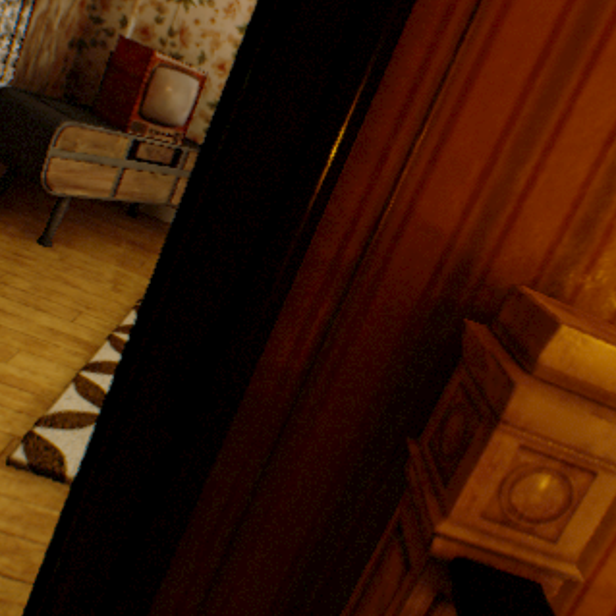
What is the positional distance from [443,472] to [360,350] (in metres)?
0.26

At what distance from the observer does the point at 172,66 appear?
16.2ft

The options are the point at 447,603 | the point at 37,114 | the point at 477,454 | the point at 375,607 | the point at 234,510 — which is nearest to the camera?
the point at 477,454

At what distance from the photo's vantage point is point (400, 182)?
37.9 inches

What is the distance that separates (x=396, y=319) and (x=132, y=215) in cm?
574

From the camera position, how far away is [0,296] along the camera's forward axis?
12.3ft

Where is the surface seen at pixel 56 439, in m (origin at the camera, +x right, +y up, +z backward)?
(-1.05, -0.55, -2.75)

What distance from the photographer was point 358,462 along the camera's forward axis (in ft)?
3.68

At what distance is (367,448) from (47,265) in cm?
386

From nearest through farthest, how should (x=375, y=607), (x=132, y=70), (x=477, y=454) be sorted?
(x=477, y=454)
(x=375, y=607)
(x=132, y=70)

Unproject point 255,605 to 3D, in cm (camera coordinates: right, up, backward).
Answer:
(-9, -56, -122)

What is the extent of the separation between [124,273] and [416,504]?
14.0 ft

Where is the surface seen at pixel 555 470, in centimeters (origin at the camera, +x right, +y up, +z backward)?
(33, -21, -80)

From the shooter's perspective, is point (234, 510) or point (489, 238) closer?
point (489, 238)

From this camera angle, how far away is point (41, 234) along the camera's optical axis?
16.1 feet

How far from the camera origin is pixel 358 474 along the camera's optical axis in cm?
113

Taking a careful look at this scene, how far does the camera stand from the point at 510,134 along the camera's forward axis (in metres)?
0.94

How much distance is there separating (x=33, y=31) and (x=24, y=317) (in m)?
2.61

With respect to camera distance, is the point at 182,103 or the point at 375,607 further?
the point at 182,103

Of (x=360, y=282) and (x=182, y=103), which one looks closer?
(x=360, y=282)

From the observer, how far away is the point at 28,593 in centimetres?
207

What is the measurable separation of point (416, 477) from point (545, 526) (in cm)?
21

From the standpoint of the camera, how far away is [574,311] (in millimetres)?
884
